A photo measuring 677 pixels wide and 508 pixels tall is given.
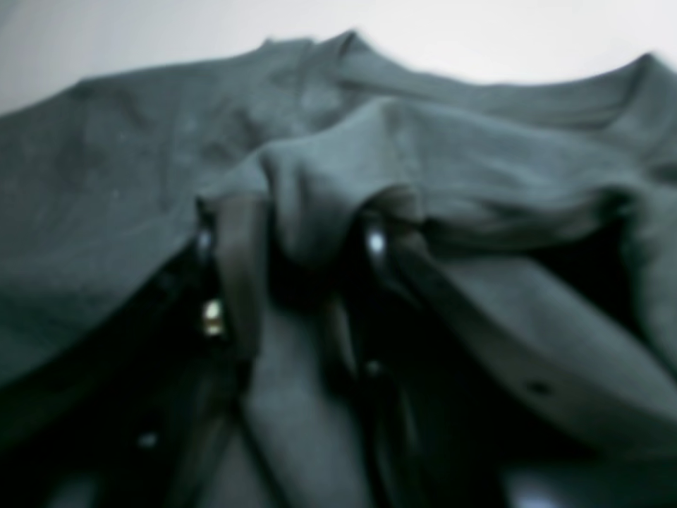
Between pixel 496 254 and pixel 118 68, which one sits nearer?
pixel 496 254

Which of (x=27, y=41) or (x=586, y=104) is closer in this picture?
(x=586, y=104)

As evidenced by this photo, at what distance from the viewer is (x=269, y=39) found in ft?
0.760

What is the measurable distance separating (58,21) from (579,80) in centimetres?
33.9

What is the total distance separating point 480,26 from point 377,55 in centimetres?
5.7

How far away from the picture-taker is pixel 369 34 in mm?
223

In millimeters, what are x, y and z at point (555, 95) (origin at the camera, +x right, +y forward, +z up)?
(97, 183, 71)

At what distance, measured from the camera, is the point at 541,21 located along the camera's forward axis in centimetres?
20.9

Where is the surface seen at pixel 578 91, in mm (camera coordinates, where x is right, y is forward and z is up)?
(105, 179, 71)

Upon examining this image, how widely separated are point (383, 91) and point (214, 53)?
11.5 cm

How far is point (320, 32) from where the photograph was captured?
9.00 inches

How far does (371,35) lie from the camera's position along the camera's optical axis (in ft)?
0.730

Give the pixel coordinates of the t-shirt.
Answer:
(61, 162)

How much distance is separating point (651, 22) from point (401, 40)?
0.392 ft

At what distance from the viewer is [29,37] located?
0.267 meters

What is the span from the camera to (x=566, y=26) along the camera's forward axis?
207mm

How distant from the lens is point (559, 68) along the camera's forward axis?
0.657 feet
